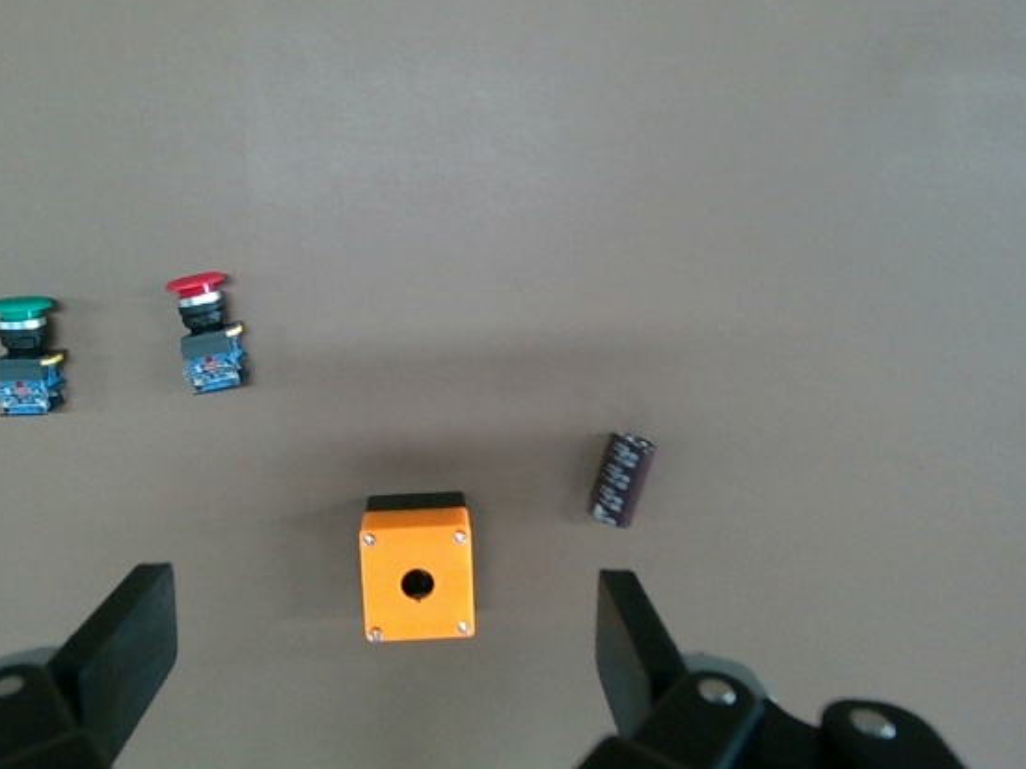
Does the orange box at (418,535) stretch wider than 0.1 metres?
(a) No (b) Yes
(a)
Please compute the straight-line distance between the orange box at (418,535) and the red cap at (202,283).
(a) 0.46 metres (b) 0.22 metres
(b)
